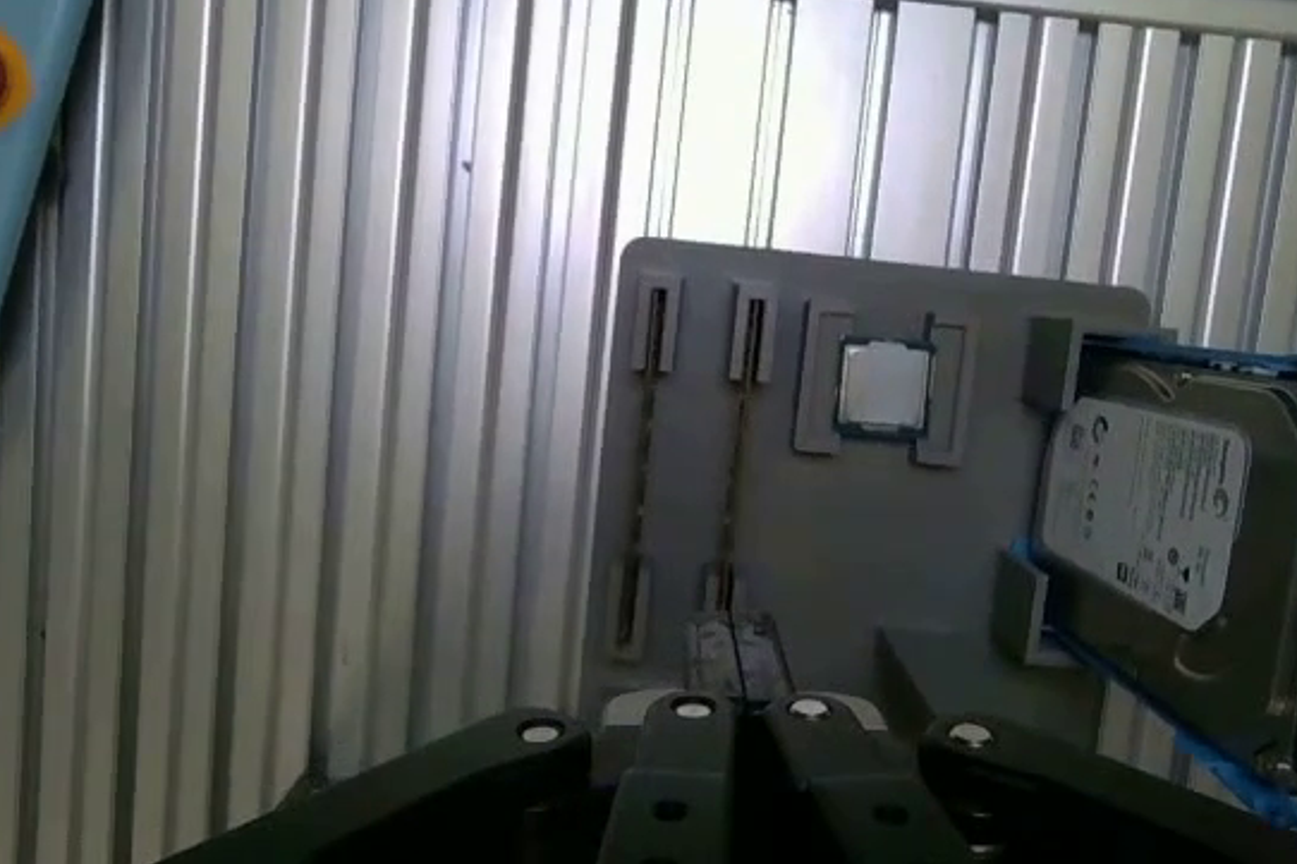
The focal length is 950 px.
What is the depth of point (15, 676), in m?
0.39
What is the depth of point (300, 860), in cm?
8.2
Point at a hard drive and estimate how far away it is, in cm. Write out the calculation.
Position in the image: (1214, 585)
Edge pixels: (1182, 726), (1238, 364)
Size in the image = sqrt((1238 - 1182)^2 + (726 - 364)^2) = 366 px
Real size: about 10.3 cm
Distance = focal length * real size / size in the image = 950 * 10.3 / 366 = 26.7 cm
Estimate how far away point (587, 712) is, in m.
0.38
